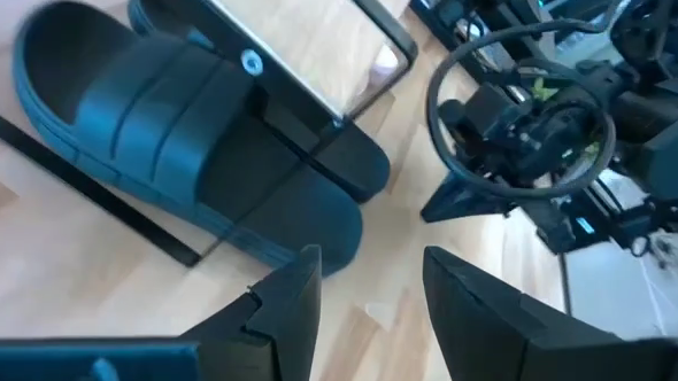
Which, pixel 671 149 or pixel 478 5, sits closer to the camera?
pixel 671 149

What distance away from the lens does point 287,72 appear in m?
0.141

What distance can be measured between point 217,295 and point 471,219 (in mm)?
343

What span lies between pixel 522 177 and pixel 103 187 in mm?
312

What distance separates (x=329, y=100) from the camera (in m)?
0.147

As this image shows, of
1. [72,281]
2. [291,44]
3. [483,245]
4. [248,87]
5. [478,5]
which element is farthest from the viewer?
[478,5]

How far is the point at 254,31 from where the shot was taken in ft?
0.446

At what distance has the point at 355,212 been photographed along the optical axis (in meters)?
0.288

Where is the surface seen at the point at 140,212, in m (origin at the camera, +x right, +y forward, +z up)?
(-0.118, 0.220, -0.013)

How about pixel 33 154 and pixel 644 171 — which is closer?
pixel 33 154

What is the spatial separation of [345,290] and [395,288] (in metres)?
0.054

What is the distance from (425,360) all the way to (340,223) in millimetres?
137

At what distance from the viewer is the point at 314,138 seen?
0.294 meters

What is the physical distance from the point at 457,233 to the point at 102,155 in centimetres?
34.1

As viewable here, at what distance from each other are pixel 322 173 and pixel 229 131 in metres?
0.076

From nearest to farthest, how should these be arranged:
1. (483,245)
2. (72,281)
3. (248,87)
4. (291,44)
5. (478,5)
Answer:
(291,44) < (72,281) < (248,87) < (483,245) < (478,5)

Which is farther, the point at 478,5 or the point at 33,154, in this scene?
the point at 478,5

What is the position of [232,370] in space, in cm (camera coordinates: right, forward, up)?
(-1.2, 4.1, -2.0)

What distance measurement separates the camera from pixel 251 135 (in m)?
0.259

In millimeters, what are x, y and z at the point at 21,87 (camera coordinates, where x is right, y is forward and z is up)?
(-168, 196, 54)

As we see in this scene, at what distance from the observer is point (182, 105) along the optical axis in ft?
0.707

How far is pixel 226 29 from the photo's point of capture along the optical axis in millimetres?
135

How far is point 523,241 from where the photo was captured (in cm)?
53.7
